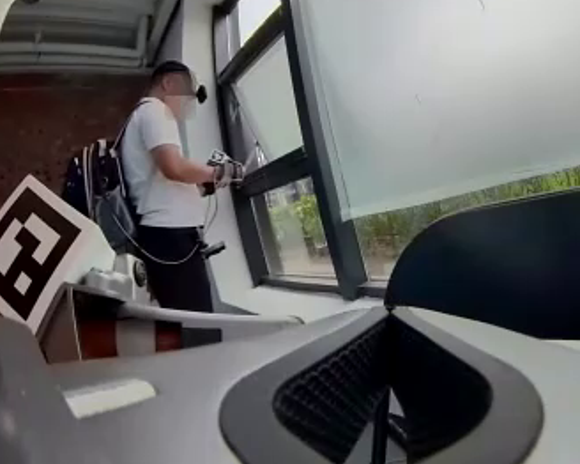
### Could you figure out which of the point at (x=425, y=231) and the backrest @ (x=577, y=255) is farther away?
point at (x=425, y=231)

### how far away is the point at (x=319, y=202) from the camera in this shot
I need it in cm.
119.5

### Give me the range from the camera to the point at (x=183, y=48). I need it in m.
1.731

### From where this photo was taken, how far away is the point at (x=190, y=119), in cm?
178.1

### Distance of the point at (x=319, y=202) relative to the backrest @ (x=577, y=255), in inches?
41.2

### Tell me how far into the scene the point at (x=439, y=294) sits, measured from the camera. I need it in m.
0.327

